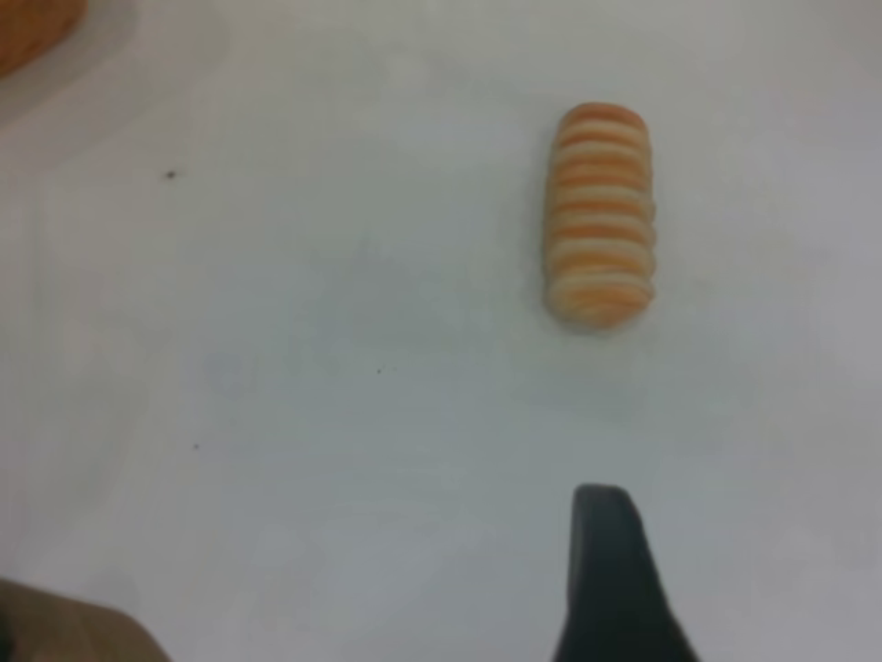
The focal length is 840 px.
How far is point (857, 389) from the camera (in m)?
0.479
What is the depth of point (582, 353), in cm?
47.5
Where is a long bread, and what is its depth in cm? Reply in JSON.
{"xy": [600, 214], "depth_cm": 46.8}
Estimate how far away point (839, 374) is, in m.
0.482
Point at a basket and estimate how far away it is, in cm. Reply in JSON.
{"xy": [28, 28], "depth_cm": 50.4}
